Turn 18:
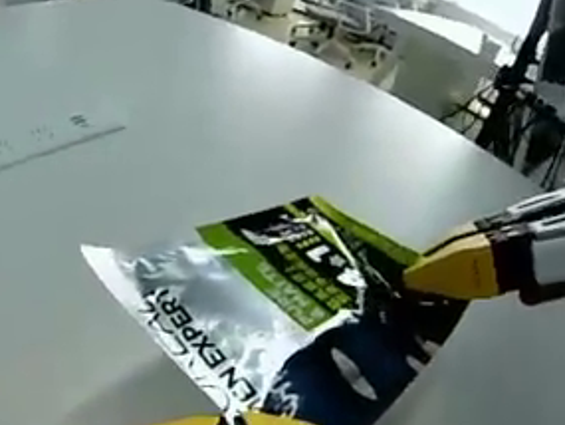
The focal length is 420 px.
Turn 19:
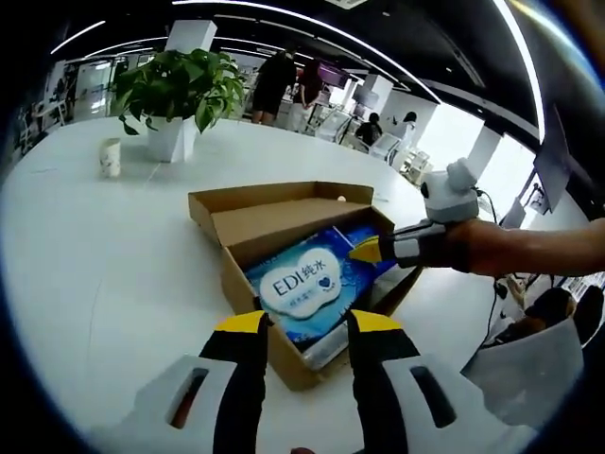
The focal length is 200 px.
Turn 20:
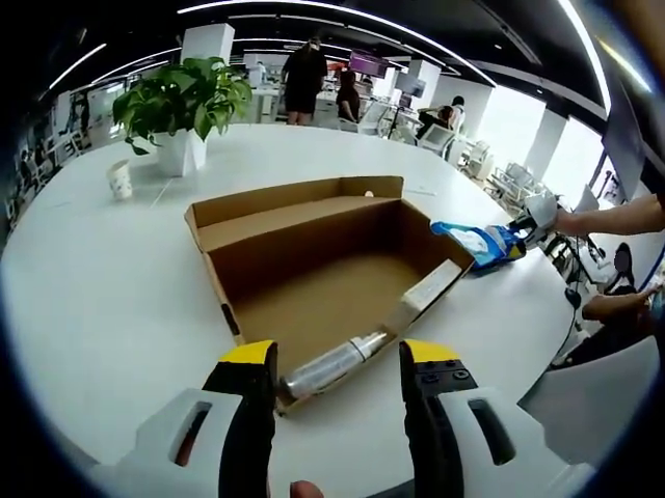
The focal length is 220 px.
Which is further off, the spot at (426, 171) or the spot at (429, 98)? spot at (429, 98)
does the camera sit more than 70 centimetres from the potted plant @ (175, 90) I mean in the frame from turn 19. no
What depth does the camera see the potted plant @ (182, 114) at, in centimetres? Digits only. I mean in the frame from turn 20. 30.2
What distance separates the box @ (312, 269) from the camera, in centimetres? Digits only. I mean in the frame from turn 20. 30.2
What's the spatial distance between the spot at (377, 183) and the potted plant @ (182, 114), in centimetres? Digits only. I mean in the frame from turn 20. 43.3
